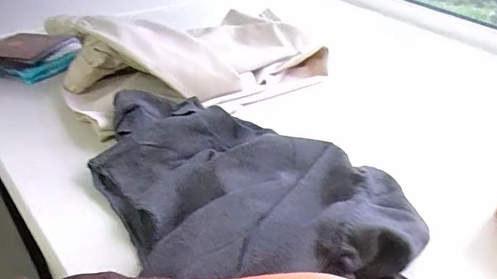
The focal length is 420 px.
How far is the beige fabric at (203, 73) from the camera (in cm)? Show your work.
Opposite edges: (64, 78), (327, 71)
True span ≈ 40.2 cm
Apparent span = √((327 − 64)² + (78 − 71)²) = 263 px
Distance = focal length × true span / apparent span = 420 × 40.2 / 263 = 64.2 cm
